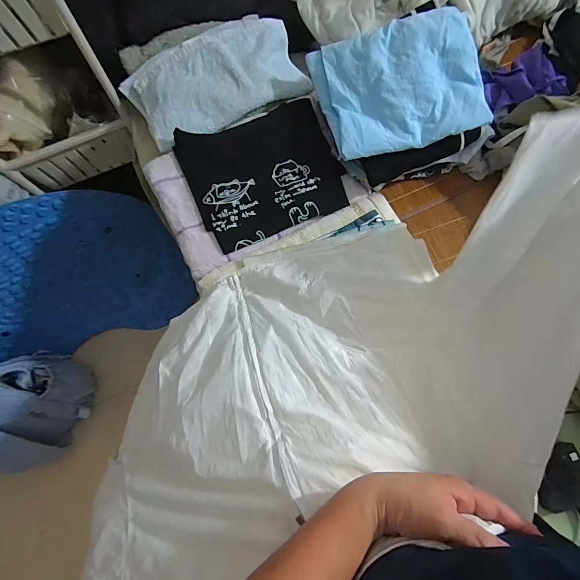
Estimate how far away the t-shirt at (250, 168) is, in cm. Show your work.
Edges: (193, 198), (329, 144)
Physical span ≈ 25.5 cm
Span in pixels = sqrt((329 - 193)^2 + (198 - 144)^2) = 146 px
Focal length ≈ 340 px
Depth = focal length * physical span / span in pixels = 340 * 25.5 / 146 = 59.4 cm
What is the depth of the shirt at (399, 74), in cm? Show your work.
Edges: (320, 108), (478, 55)
Physical span ≈ 27.4 cm
Span in pixels = sqrt((478 - 320)^2 + (108 - 55)^2) = 167 px
Depth = focal length * physical span / span in pixels = 340 * 27.4 / 167 = 55.8 cm
